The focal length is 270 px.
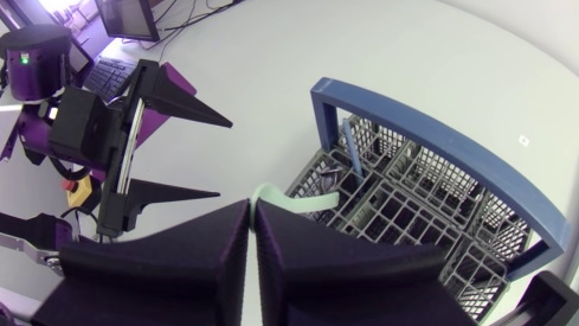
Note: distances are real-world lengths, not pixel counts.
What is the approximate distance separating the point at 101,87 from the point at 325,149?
902 mm

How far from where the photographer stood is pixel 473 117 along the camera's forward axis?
345mm

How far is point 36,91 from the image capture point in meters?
0.153

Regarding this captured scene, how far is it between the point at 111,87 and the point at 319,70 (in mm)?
682

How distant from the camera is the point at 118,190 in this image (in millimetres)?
189

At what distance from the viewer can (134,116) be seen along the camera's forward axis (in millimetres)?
201

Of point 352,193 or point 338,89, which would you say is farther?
point 352,193

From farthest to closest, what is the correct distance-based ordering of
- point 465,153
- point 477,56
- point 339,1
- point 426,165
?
point 339,1 > point 477,56 > point 426,165 > point 465,153

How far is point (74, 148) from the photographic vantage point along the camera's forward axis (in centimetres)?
14.8

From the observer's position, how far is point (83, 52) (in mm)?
2994

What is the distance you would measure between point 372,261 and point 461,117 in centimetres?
40.9

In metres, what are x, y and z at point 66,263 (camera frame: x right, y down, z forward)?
(-0.039, 0.020, 0.034)

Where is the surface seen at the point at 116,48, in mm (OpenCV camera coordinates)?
(-785, -517, 965)

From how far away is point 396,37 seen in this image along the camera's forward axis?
1.552 feet

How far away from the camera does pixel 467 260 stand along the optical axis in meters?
0.173

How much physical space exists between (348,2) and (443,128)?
23.22 inches

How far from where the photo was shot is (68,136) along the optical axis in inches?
5.78

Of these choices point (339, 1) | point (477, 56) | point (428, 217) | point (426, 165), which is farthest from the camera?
point (339, 1)

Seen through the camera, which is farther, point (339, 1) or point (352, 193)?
point (339, 1)

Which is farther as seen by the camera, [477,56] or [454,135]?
[477,56]

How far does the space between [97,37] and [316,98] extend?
16.117 ft

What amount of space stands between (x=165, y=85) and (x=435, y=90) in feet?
1.309

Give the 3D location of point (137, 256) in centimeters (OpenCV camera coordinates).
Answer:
(-2.5, 1.7, 3.9)
